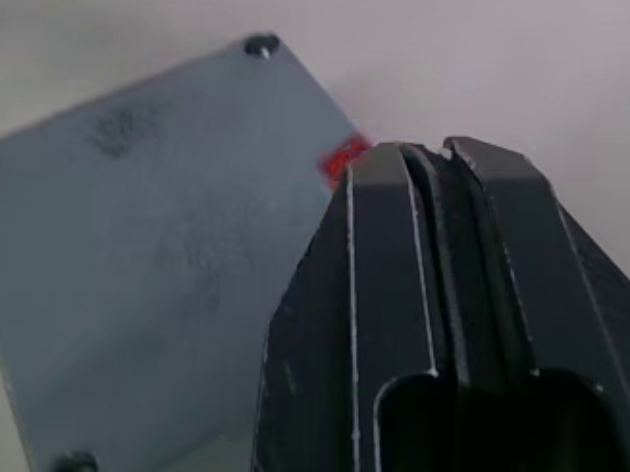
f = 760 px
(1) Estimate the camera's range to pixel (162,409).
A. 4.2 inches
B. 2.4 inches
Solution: A. 4.2 inches
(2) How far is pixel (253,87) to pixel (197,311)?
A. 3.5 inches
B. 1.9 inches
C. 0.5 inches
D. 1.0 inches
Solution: B. 1.9 inches
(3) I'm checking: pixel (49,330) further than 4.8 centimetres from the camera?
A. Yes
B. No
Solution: A. Yes
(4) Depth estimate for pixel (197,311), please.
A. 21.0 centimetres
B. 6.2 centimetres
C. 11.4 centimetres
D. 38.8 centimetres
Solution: C. 11.4 centimetres
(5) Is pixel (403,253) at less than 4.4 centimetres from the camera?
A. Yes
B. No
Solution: B. No
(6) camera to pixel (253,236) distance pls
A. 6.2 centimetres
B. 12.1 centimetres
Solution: B. 12.1 centimetres
